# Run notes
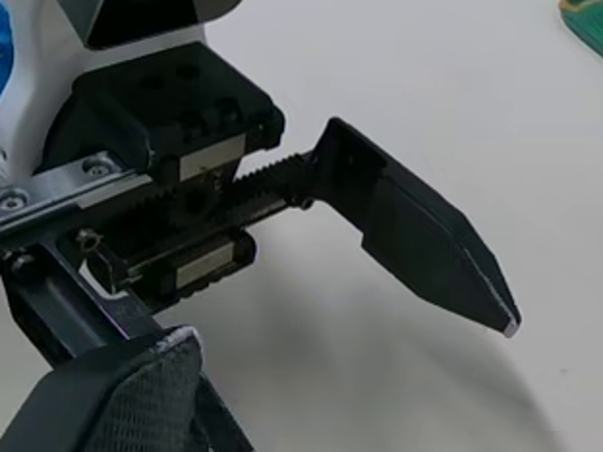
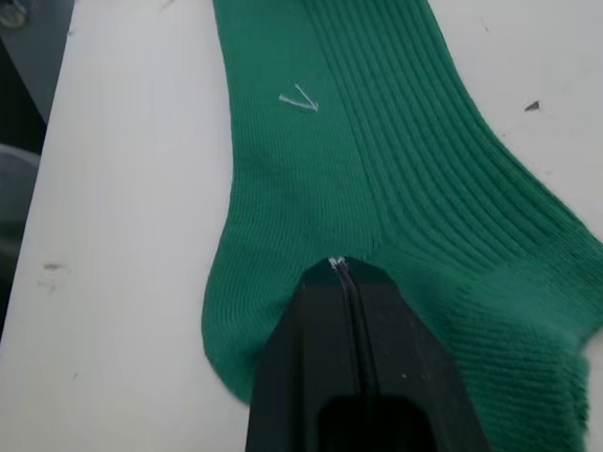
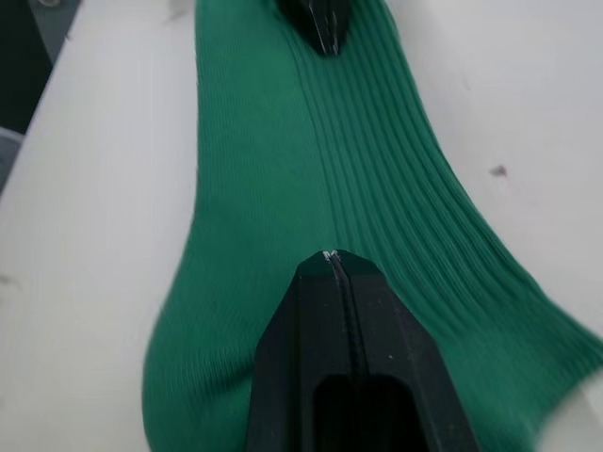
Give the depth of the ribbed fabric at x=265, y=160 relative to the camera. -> approximately 11.6 cm
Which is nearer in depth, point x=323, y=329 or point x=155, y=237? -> point x=323, y=329
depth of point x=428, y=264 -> approximately 9.7 cm
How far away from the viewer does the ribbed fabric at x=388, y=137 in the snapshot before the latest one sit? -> approximately 12.3 cm
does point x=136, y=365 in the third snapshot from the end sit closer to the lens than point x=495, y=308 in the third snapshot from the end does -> yep
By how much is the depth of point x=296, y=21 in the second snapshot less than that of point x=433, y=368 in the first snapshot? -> 7.0 cm
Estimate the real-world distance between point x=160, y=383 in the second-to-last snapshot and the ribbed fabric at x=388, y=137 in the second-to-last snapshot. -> approximately 9.2 cm
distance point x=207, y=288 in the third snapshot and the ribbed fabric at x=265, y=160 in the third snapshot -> approximately 4.6 cm
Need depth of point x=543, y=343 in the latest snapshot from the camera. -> approximately 8.2 cm
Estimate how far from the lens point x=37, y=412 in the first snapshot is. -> approximately 7.4 cm
